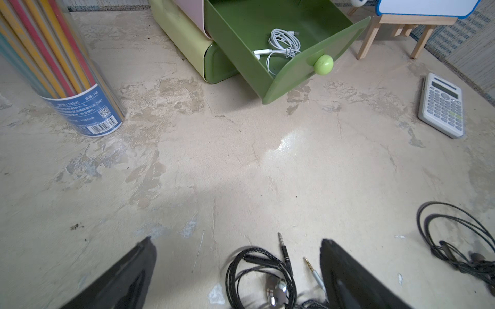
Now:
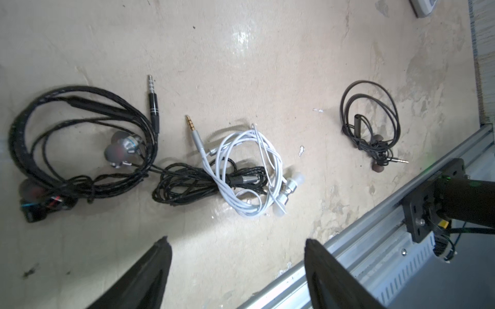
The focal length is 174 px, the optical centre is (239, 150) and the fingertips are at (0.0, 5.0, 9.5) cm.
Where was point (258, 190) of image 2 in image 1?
out of view
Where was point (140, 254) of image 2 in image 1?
out of view
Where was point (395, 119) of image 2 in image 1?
[486, 235]
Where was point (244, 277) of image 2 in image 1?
out of view
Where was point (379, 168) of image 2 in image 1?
out of view
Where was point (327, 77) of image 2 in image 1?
[395, 207]
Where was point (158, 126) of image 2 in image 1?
[291, 269]
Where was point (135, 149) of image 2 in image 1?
[286, 292]
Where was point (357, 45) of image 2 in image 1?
[409, 175]
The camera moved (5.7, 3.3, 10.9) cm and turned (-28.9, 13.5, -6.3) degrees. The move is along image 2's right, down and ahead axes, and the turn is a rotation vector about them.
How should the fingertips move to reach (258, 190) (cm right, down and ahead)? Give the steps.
Same point in image 1: out of view, so can't triangulate
Depth ~ 15.4 cm
Right of the camera = (x - centre x) * depth / focal length = (258 - 239) * 15.4 / 174 = 1.7 cm
Down from the camera = (y - centre y) * depth / focal length = (190 - 150) * 15.4 / 174 = 3.5 cm
Offset = (right, down, depth) - fingertips = (1.7, 3.5, 15.4) - (0.0, 5.0, 9.5) = (1.7, -1.5, 5.9) cm
Between the fingers? no
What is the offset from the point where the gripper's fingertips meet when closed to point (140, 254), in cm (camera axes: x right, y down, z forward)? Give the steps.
Same point in image 1: out of view, so can't triangulate
Depth ~ 12.8 cm
Right of the camera ~ -7.3 cm
Down from the camera ~ 7.2 cm
Offset = (right, down, depth) - fingertips = (-7.3, 7.2, 12.8) - (0.0, 5.0, 9.5) = (-7.3, 2.2, 3.3) cm
Between the fingers? no
